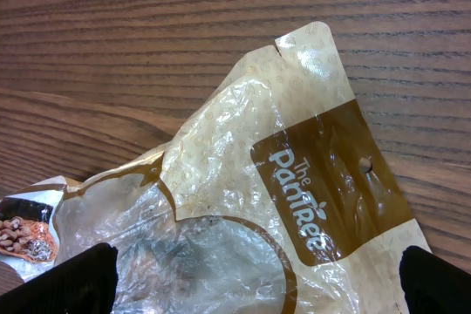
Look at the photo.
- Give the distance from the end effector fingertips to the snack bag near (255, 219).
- Something like 5.2 cm.
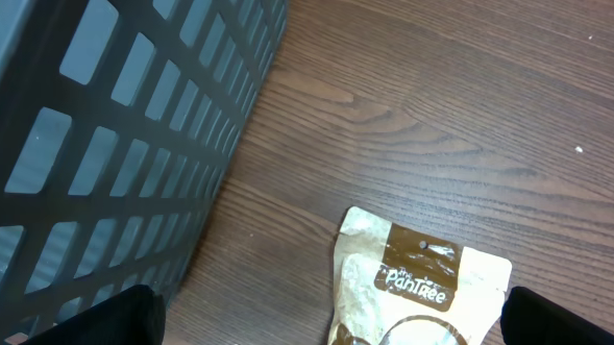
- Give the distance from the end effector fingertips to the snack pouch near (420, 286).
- Something like 23.0 cm.
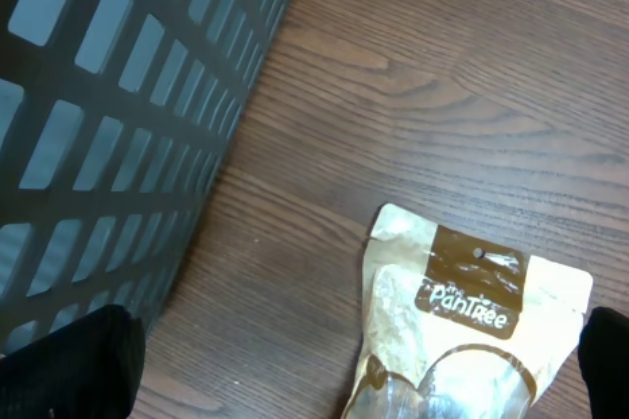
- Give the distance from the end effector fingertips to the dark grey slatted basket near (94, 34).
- Something like 10.6 cm.
